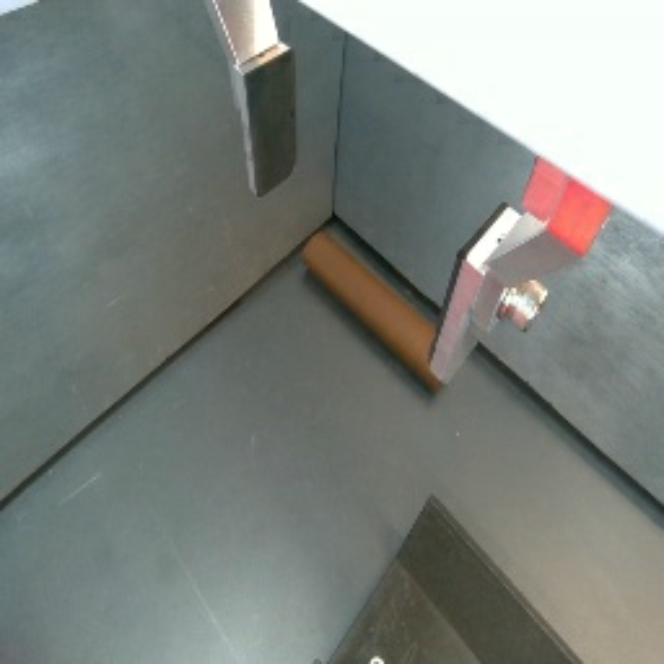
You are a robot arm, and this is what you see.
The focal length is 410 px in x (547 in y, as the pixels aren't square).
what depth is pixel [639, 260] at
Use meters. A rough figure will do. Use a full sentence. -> The range from the camera to pixel [639, 260] is 0.29 m.
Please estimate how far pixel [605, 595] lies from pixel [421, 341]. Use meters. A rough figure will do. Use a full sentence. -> Going straight from pixel [605, 595] to pixel [421, 341] covers 0.17 m.
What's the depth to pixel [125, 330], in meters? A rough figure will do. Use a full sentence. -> Pixel [125, 330] lies at roughly 0.31 m from the camera.
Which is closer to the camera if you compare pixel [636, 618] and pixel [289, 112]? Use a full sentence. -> Comparing pixel [636, 618] and pixel [289, 112], the smaller distance from the camera belongs to pixel [289, 112].
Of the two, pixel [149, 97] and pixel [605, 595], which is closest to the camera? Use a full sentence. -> Between pixel [149, 97] and pixel [605, 595], the lens is nearest to pixel [605, 595].
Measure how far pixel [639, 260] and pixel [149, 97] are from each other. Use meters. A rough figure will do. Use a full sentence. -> As the crow flies, pixel [639, 260] to pixel [149, 97] is 0.37 m.
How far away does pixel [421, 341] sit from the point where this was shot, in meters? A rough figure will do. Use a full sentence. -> In camera coordinates, pixel [421, 341] has a depth of 0.32 m.
